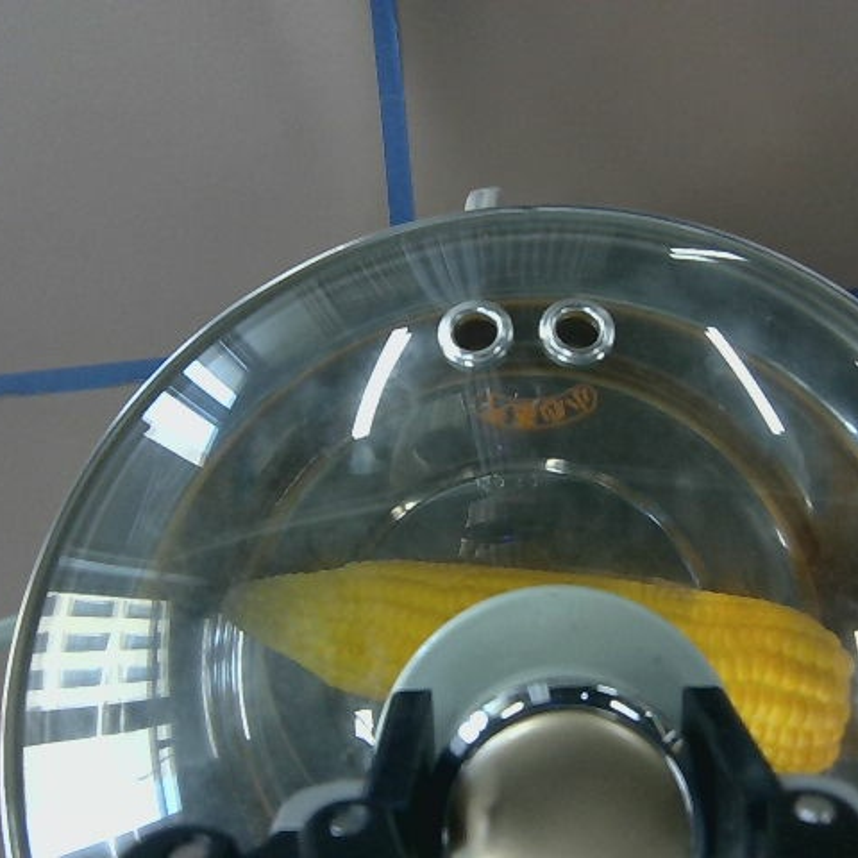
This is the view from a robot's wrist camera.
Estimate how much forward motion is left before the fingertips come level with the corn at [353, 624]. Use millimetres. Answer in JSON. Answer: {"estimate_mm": 75}
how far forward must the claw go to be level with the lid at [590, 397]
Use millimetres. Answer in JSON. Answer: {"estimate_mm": 88}
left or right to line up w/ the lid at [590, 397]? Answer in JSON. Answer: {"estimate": "right"}
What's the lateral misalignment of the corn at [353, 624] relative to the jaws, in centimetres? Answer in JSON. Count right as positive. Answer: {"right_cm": -5.2}
